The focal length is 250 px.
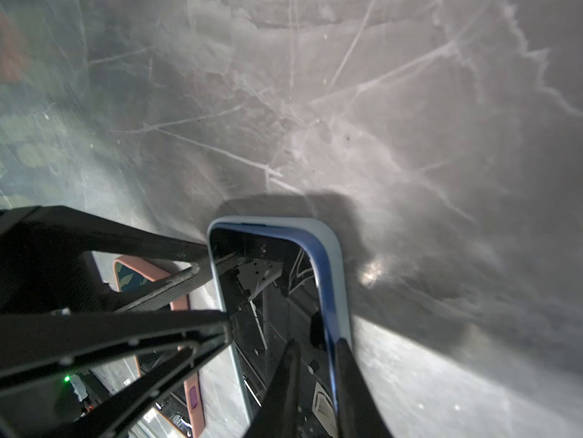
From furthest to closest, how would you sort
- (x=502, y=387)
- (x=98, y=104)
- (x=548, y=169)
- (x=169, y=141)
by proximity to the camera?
(x=98, y=104) > (x=169, y=141) > (x=502, y=387) > (x=548, y=169)

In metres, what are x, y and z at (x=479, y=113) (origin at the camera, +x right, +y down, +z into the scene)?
(0.054, -0.028, 0.064)

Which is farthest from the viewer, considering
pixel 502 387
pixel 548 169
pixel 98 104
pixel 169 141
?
pixel 98 104

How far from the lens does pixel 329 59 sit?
0.274 feet

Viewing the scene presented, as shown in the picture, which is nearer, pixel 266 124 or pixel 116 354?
pixel 116 354

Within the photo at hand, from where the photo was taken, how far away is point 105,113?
0.172 m

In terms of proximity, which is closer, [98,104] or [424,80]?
[424,80]

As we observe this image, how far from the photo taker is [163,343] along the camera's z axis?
91 millimetres

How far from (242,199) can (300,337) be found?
6.7 centimetres

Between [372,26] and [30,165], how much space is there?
35.7 cm

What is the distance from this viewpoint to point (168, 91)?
13.3 cm

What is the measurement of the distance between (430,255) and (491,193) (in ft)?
0.087

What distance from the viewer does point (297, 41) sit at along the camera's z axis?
88 mm

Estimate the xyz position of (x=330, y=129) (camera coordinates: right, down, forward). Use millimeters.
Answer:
(15, -32, 90)

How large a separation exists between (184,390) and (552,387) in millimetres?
226

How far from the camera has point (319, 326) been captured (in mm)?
104

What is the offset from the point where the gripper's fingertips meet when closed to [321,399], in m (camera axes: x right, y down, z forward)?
(0.006, 0.028, 0.016)

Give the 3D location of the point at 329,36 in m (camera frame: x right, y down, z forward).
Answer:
(0.013, -0.059, 0.081)

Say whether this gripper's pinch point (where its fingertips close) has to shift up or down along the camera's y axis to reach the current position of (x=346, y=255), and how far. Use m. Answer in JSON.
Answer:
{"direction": "up", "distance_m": 0.034}

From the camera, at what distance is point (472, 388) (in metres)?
0.087

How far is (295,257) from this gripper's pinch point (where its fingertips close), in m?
0.034

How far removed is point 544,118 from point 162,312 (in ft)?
0.424

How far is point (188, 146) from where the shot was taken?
0.447 feet

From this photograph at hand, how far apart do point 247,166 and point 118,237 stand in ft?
0.225

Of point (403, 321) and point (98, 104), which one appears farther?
point (98, 104)

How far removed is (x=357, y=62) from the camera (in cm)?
7.9

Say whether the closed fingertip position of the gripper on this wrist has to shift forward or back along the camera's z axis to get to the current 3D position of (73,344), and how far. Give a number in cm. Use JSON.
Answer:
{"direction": "back", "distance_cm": 1.9}
